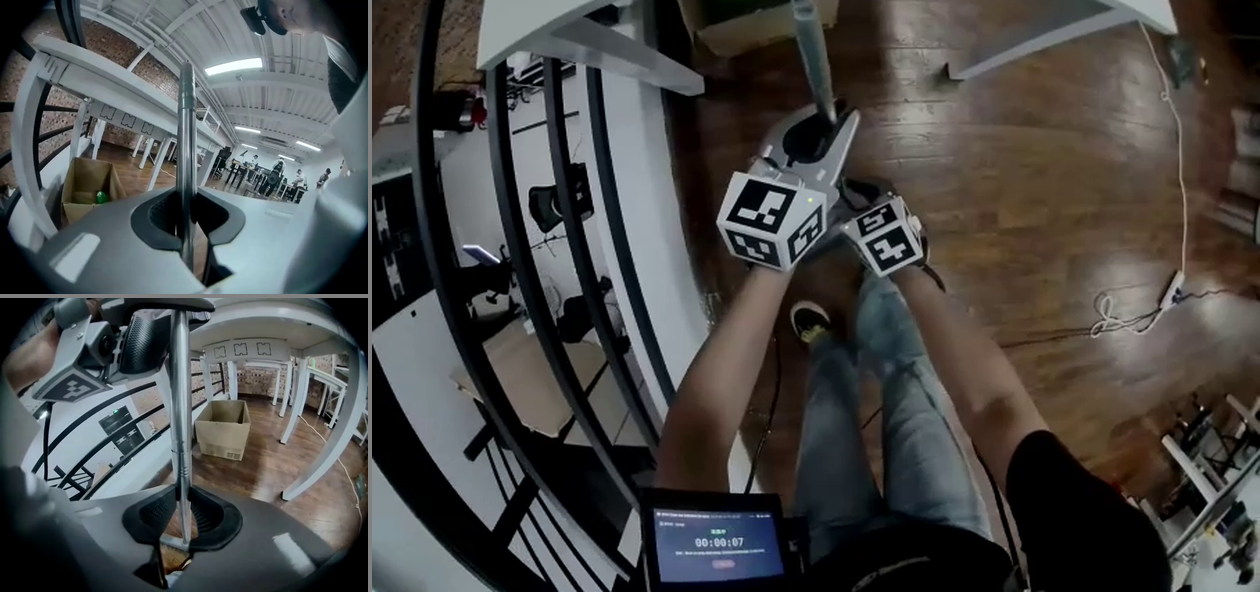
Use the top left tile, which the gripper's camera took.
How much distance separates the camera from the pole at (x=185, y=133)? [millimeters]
Maybe 89 mm.
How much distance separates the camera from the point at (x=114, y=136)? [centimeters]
Its depth is about 144.8 cm.
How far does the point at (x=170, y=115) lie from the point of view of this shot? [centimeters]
The camera is 22.4 cm from the point at (x=170, y=115).
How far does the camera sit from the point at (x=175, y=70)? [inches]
Maybe 71.7 in.
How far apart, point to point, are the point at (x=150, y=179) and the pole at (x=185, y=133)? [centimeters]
About 86.2 cm apart.
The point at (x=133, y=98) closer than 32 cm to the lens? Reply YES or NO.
YES
